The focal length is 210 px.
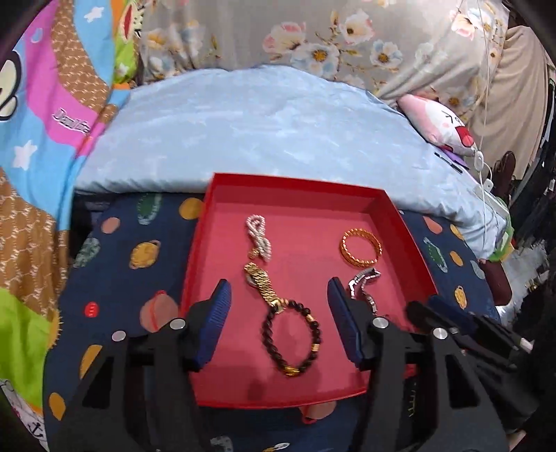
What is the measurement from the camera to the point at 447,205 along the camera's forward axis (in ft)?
1.116

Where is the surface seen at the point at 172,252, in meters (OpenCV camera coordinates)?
(-0.118, 0.030, 0.218)

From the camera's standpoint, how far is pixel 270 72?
2.469ft

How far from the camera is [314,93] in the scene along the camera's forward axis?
695 mm

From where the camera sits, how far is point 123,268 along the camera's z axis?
19.1cm

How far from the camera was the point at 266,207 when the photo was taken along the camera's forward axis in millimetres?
282

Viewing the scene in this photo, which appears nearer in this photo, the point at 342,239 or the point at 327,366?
the point at 327,366

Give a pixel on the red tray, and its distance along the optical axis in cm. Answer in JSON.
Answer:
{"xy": [410, 243], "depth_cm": 22.1}

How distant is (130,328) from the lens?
0.150 m

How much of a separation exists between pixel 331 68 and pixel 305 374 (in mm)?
1080

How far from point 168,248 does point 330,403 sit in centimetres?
23.1

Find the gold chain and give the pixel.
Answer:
(262, 287)

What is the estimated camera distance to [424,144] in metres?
0.626

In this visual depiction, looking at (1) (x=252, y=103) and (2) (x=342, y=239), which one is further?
(1) (x=252, y=103)

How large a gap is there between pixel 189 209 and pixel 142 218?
0.222ft

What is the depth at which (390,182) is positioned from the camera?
1.111 feet

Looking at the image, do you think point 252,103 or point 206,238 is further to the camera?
point 252,103

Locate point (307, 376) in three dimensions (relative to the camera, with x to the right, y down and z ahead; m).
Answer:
(0.025, 0.130, 0.151)

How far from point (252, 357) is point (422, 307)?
0.144m
